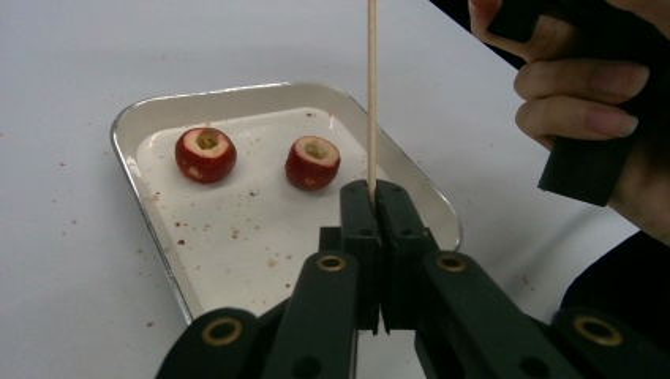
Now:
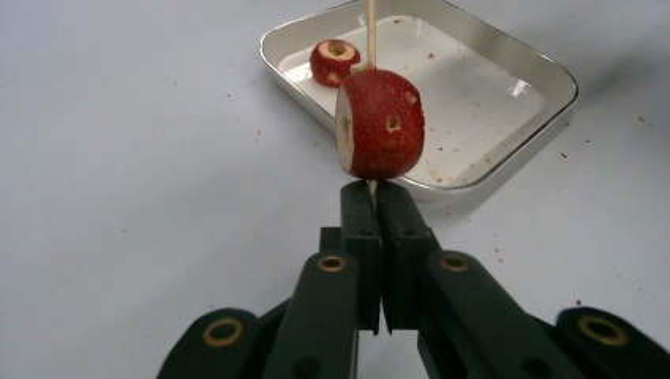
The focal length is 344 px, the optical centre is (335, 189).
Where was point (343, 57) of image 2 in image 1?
[210, 153]
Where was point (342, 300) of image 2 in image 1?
on the gripper
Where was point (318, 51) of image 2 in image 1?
[183, 140]
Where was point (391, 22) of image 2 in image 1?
[302, 114]
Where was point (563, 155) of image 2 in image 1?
hidden
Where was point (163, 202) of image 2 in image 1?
out of view
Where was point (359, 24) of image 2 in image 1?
[265, 110]
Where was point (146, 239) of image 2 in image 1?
out of view
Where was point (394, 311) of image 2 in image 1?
on the gripper
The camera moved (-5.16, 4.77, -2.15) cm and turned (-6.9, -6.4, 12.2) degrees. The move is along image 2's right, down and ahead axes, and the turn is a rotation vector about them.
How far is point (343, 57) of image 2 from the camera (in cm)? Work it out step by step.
Match in image 1: (210, 153)
Lens distortion: small
Corrected for the turn = (210, 153) rotated by (6.9, 6.4, -12.2) degrees = (241, 136)
Disparity in x = 241 - 343 = -102 px
Pixels from centre = 241 - 335 = -94 px
Depth = (focal length × move right - pixels from centre × move ahead) / disparity = (344 × (-5.16) - (-94) × (-2.15)) / (-102) = (-1775.04 - 202.1) / (-102) = -1977.14 / (-102) = 19.4 cm
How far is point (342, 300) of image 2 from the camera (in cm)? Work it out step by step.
Match in image 1: it moves with the camera, so can't triangulate
Estimated depth ≈ 5.9 cm
